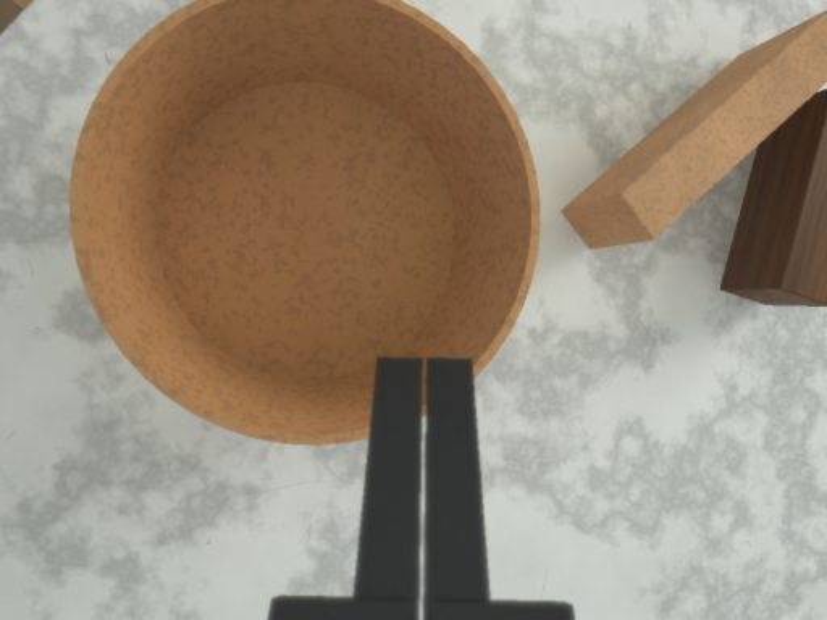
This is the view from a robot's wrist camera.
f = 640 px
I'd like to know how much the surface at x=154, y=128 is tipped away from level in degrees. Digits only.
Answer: 79
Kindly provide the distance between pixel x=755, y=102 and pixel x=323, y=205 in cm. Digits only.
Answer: 22
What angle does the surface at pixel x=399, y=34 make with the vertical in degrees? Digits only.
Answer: 10
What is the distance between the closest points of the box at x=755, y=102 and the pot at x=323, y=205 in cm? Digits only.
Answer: 5
